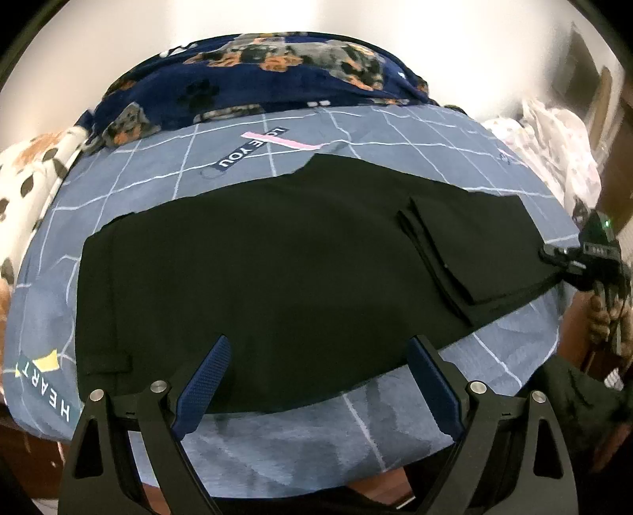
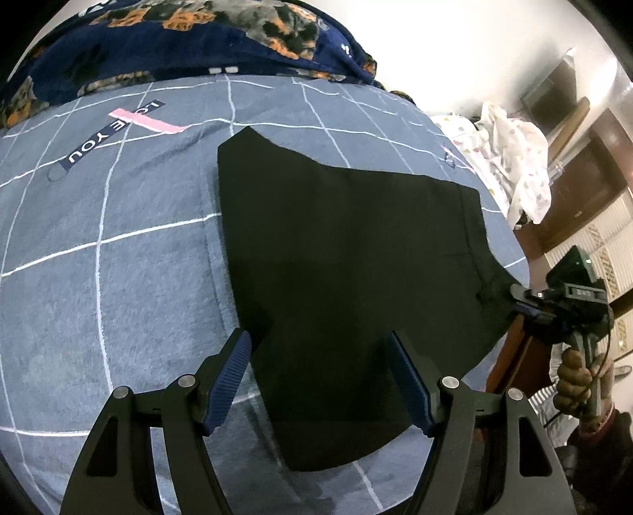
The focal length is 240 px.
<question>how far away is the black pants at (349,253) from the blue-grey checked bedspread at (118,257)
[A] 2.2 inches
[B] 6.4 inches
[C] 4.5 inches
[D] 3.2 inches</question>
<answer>[B]</answer>
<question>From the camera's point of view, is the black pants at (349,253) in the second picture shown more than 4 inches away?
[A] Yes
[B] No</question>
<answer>[A]</answer>
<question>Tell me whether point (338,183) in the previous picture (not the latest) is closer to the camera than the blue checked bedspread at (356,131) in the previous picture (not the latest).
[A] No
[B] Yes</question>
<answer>[B]</answer>
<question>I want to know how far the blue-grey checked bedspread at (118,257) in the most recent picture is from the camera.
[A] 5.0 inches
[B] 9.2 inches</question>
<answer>[A]</answer>
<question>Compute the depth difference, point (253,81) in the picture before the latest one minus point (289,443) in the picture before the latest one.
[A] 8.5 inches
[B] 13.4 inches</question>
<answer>[A]</answer>
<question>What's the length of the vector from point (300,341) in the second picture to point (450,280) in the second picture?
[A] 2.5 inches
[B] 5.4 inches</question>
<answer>[B]</answer>
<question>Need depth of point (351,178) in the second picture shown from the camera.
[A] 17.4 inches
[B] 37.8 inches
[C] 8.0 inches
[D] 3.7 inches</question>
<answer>[C]</answer>
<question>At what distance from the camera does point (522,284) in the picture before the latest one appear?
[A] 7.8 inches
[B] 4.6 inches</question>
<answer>[A]</answer>
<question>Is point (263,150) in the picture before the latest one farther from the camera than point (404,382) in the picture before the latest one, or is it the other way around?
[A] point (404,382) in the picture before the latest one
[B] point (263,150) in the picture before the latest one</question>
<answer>[B]</answer>
